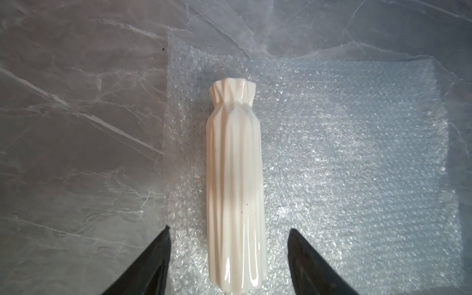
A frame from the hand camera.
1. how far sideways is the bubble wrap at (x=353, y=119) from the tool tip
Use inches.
Roughly 6.9 in to the right.
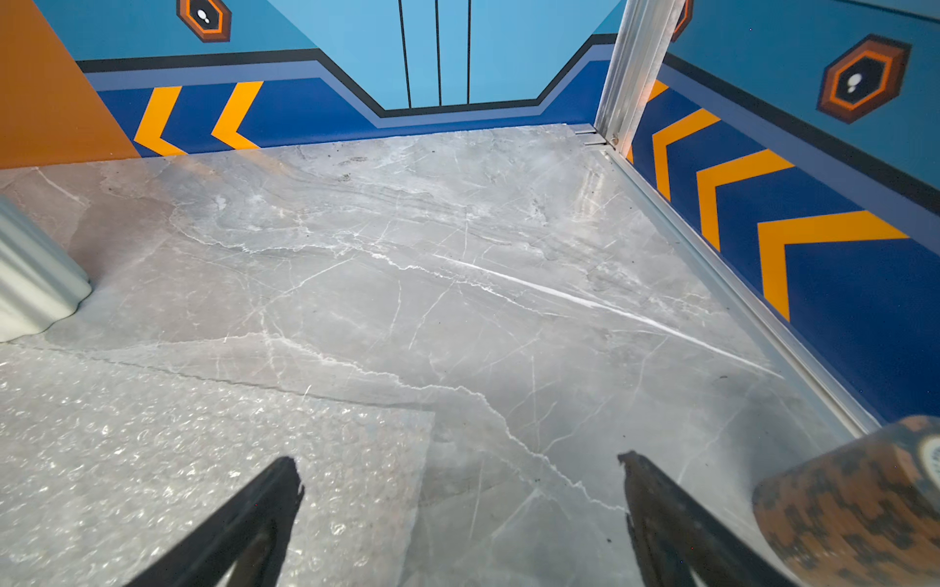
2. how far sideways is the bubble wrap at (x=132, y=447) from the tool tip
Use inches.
Roughly 6.6 in to the left.
